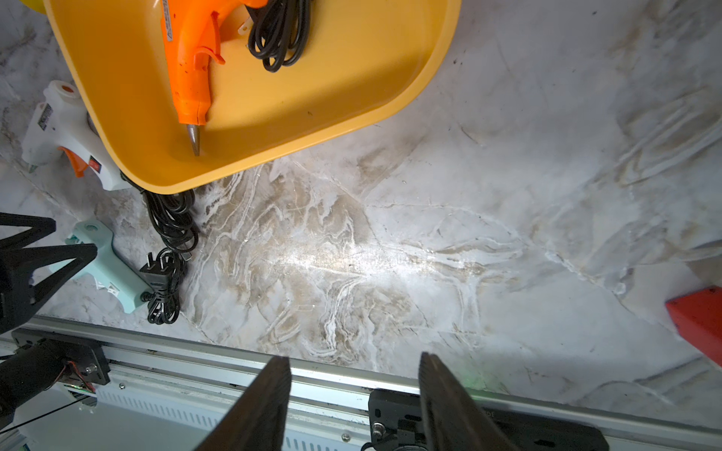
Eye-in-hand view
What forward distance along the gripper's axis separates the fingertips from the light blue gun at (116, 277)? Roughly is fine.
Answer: 17 cm
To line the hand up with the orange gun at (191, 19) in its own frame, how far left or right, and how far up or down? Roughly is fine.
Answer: 11 cm left and 13 cm up
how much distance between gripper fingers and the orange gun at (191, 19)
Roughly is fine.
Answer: 22 cm
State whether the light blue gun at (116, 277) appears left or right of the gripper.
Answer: Left
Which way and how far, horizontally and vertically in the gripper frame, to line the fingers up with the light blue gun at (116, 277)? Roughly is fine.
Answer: 28 cm left and 10 cm down
